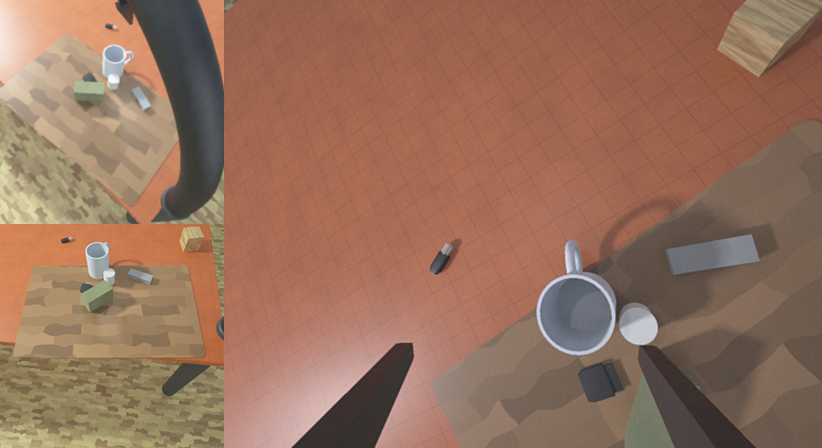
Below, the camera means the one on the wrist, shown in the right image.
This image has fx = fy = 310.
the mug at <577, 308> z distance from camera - 0.378m
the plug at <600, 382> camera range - 0.356m
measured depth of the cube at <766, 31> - 0.307m
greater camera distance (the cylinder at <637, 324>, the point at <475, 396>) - The point at <475, 396>
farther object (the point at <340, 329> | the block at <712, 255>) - The point at <340, 329>
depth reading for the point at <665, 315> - 0.353m
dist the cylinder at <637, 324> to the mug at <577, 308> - 0.078m
